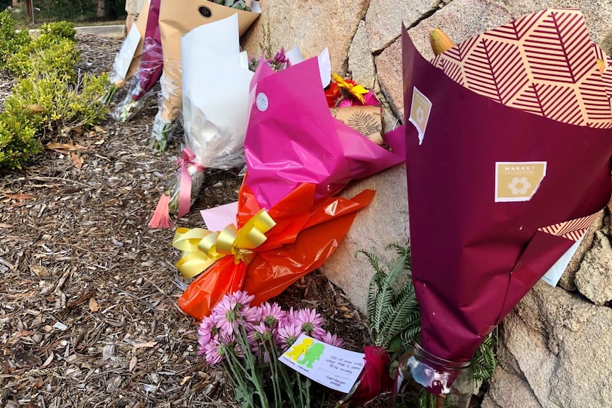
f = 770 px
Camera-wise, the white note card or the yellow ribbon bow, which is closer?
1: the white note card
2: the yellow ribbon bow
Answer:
1
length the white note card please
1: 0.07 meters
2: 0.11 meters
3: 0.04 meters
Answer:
2
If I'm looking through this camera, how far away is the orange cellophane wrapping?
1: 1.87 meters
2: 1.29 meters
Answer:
2
